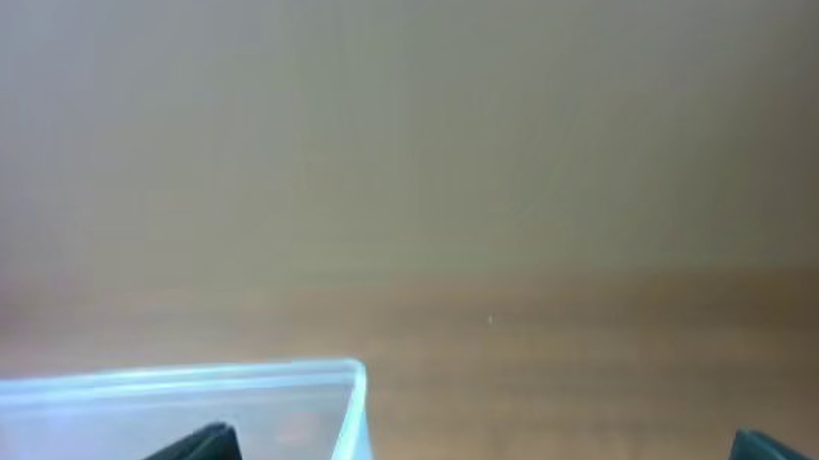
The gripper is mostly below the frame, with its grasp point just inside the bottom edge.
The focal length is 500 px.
How much left-right adjustment before the fingers are lined up with the container at (82, 423)?
31.1 centimeters to the left
How far is the container at (82, 423) beyond where the jaws currently end, along the gripper axis?
Around 22.4 centimeters
